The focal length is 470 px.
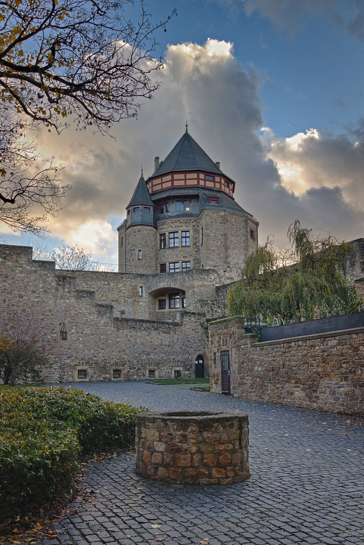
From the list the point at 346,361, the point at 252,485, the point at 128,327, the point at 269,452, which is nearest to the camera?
the point at 252,485

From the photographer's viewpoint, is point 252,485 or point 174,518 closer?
point 174,518

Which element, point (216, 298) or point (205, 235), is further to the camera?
point (205, 235)

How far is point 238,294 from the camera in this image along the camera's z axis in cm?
2034

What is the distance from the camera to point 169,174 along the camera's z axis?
44.7 meters

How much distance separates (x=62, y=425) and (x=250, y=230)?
3728 cm

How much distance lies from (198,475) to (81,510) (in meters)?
1.50

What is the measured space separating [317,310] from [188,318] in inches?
366

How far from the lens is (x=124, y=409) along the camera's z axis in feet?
27.7

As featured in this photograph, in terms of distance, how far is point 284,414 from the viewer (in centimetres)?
1211

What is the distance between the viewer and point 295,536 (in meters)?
4.07

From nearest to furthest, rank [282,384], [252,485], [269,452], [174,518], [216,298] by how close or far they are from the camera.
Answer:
[174,518] < [252,485] < [269,452] < [282,384] < [216,298]

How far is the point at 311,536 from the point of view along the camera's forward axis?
406 cm

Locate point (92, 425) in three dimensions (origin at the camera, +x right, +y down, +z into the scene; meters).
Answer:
(-1.43, 2.45, 7.57)

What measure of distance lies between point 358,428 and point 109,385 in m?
14.2

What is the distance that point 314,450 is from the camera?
24.9ft

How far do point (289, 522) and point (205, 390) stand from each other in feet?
50.1

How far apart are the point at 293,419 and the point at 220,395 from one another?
6.71 m

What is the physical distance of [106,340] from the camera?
25328 mm

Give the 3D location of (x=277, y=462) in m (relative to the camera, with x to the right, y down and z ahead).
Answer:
(1.38, 2.73, 6.79)

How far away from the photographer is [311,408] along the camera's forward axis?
12523 mm

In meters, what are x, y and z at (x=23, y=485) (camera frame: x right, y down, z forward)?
(-1.48, 1.99, 4.41)

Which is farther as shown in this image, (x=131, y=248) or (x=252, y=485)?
(x=131, y=248)
